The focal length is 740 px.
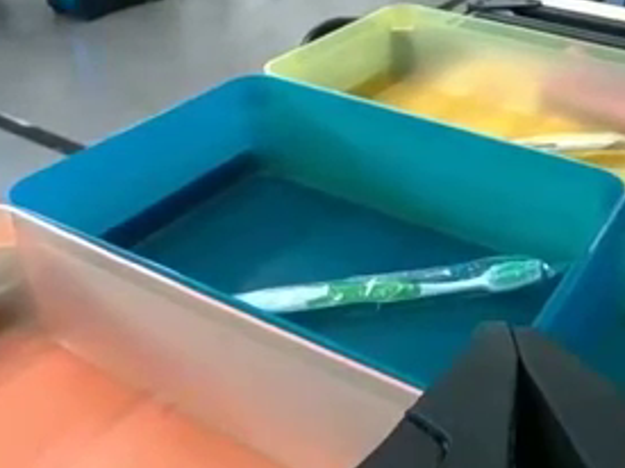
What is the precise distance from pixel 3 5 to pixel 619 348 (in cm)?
378.7

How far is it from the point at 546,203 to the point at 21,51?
10.202 feet

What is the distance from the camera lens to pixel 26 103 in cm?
272.1

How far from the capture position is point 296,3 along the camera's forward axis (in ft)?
11.739

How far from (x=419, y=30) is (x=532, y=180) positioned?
0.276 metres

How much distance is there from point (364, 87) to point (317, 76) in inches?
2.73

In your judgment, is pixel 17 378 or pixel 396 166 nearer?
pixel 17 378

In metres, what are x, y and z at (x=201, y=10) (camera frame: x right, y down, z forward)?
(-0.492, -1.032, 3.547)

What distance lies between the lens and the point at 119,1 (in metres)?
3.557

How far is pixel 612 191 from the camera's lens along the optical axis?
366mm

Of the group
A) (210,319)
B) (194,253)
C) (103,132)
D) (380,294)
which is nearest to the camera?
(210,319)

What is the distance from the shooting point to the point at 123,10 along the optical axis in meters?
3.588

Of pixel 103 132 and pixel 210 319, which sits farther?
pixel 103 132

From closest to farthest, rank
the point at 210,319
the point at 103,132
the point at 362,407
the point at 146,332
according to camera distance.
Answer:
the point at 362,407, the point at 210,319, the point at 146,332, the point at 103,132

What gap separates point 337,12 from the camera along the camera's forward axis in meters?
3.439

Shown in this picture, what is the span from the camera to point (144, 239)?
0.446 m

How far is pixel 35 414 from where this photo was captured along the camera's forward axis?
0.345 metres

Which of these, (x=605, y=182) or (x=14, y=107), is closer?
(x=605, y=182)

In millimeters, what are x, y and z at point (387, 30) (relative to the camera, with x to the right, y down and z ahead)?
(64, -168, 609)

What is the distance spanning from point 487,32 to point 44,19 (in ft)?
10.594

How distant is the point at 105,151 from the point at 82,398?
0.135 m

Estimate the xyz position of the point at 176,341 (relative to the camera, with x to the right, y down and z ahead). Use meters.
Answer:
(-0.055, 0.046, 0.325)

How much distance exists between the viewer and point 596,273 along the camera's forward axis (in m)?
0.327
